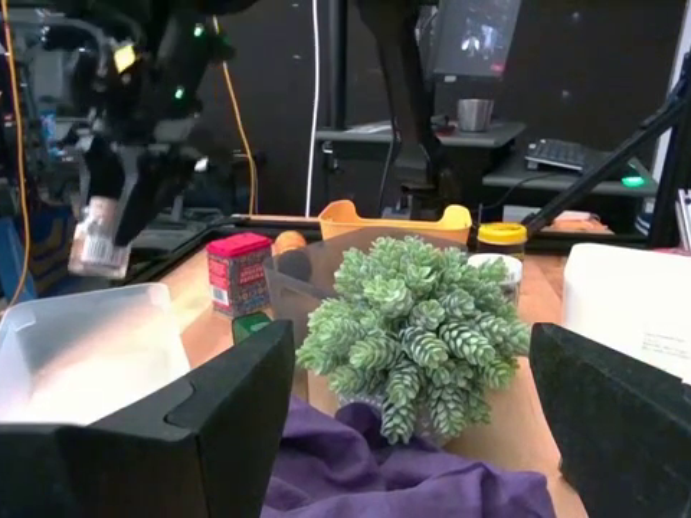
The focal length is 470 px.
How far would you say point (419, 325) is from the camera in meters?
0.28

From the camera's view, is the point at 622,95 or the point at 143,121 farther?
the point at 622,95

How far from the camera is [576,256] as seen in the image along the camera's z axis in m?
0.49

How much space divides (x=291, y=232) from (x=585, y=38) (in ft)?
8.57

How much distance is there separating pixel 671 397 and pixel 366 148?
41.14 inches

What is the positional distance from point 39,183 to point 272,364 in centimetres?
300.1

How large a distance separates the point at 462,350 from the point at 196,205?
110.18 inches

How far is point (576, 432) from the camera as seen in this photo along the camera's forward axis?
0.276 ft

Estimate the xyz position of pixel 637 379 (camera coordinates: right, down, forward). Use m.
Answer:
(0.047, 0.019, 0.072)

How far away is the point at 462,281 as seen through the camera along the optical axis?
0.973ft

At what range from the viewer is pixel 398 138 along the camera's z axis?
697 millimetres

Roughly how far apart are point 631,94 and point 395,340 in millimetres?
2990

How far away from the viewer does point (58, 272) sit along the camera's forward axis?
9.341 feet

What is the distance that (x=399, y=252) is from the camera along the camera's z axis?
1.016ft

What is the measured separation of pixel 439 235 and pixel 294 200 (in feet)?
7.57

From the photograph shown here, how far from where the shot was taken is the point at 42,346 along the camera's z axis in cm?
42.7

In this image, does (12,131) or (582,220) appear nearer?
(582,220)

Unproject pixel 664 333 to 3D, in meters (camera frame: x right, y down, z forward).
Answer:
(0.273, 0.063, 0.386)

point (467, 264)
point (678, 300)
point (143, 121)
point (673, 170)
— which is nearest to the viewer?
point (467, 264)

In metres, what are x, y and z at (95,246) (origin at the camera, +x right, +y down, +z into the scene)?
(-0.195, -0.010, 0.369)

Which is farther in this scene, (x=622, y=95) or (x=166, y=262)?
(x=622, y=95)

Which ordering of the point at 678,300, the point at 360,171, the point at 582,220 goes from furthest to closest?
1. the point at 360,171
2. the point at 582,220
3. the point at 678,300

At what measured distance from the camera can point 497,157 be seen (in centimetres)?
109.3
